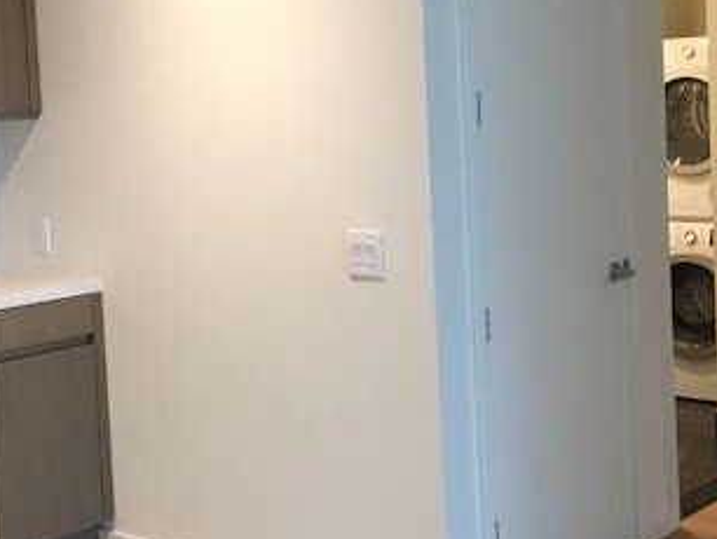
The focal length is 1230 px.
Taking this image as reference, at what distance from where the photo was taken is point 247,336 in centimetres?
360

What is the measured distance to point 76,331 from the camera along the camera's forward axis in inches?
157

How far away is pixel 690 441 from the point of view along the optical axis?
5.12 meters

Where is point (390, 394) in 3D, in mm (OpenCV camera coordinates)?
(83, 326, 3259)

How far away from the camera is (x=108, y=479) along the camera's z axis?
411 centimetres

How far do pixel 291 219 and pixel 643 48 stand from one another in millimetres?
1291

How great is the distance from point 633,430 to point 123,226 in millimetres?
1730

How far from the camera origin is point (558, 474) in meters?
3.58

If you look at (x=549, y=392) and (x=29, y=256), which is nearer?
(x=549, y=392)

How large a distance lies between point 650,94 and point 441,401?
4.44 ft

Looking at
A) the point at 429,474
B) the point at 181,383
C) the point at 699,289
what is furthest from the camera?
the point at 699,289

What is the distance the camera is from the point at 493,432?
3.34m

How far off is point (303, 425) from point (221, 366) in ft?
1.17

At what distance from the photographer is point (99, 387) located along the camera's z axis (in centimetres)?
407

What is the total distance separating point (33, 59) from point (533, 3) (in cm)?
173

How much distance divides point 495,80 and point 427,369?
79 cm

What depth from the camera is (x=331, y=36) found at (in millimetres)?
3217

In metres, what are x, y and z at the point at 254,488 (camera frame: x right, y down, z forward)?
(-0.30, 0.64, 3.67)

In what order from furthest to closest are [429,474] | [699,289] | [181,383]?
[699,289] > [181,383] > [429,474]

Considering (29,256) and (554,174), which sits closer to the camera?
(554,174)

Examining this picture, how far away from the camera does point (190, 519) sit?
3.89 metres

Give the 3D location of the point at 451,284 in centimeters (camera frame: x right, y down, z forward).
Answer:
(24, 4, 316)
